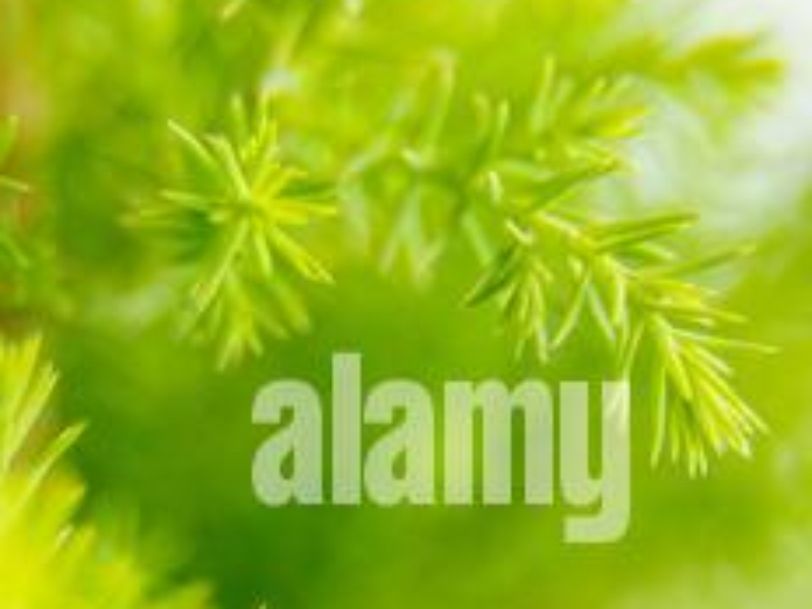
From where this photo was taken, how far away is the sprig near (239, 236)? 0.227 m
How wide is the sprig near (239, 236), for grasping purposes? 0.014 m
